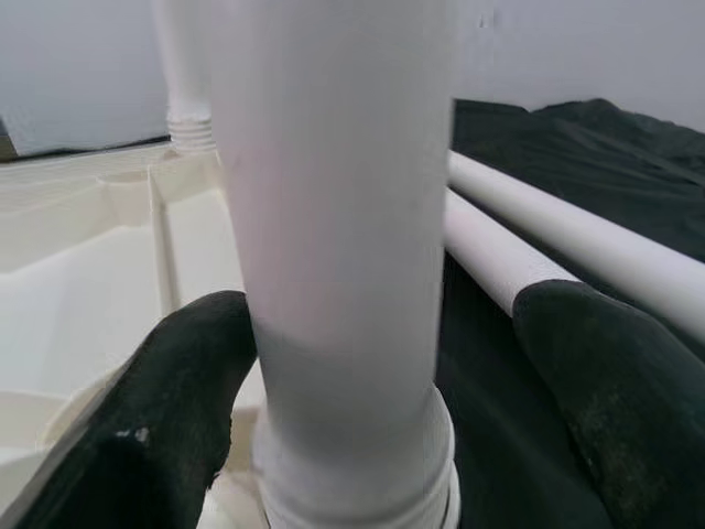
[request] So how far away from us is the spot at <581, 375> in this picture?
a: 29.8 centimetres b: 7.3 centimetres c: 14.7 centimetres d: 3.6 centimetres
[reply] b
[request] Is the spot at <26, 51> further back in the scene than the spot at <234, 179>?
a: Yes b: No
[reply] a
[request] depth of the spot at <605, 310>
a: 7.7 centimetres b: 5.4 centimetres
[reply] a
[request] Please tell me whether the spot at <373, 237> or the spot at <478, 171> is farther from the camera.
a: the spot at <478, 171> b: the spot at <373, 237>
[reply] a
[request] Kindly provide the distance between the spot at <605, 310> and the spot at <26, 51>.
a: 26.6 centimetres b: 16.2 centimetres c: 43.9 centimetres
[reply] c
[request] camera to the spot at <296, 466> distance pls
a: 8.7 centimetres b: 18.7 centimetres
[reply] a
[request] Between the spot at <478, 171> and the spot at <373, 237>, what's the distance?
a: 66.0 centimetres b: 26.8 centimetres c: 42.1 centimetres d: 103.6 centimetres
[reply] b
